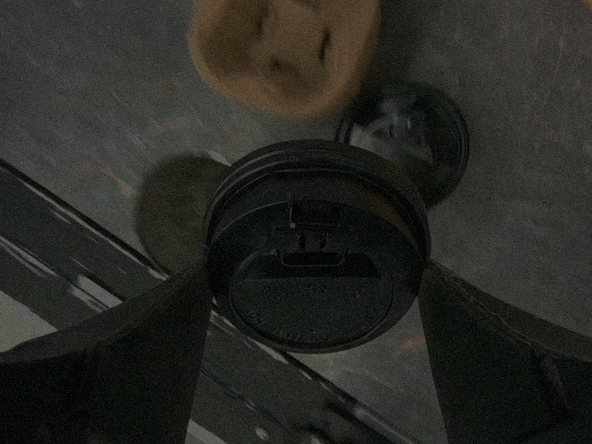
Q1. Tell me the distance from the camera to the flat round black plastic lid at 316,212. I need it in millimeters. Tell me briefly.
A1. Depth: 123 mm.

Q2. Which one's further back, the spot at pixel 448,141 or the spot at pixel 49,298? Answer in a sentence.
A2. It's the spot at pixel 49,298.

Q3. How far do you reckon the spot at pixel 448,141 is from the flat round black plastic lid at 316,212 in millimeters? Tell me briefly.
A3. Close to 186 mm.

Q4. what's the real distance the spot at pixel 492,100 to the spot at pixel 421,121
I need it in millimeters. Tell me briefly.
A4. Looks like 61 mm.

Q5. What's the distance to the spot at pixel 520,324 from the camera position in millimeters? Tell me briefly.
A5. Approximately 84 mm.

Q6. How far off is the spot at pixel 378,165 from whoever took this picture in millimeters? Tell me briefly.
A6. About 129 mm.

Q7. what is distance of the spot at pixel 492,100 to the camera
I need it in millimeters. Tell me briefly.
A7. Close to 289 mm.

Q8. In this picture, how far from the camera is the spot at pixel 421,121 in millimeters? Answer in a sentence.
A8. The depth is 279 mm.

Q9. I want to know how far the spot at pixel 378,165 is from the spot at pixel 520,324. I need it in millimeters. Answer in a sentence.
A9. They're about 64 mm apart.

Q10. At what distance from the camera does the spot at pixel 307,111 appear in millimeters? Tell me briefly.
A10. Around 245 mm.

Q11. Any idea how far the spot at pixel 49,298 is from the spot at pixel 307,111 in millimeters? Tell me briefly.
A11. Around 328 mm, point to point.

